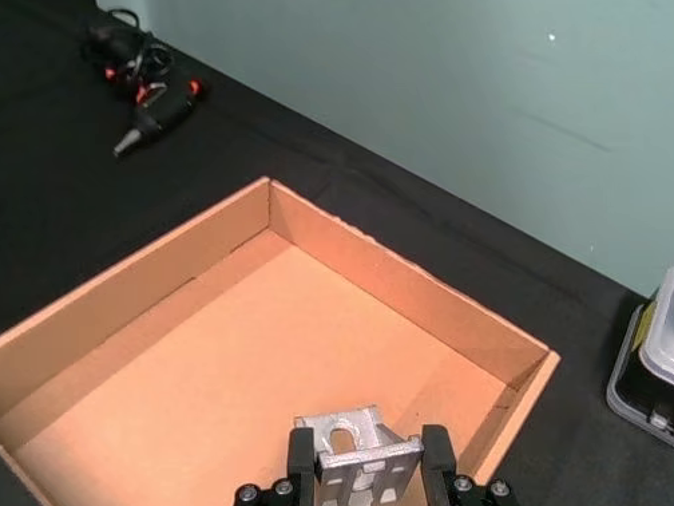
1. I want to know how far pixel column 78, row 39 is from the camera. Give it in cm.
52.1 centimetres
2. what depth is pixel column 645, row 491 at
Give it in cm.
26.0 centimetres
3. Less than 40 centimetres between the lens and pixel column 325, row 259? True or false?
true
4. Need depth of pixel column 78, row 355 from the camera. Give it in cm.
26.9 centimetres
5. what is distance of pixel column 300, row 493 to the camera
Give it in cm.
13.7 centimetres
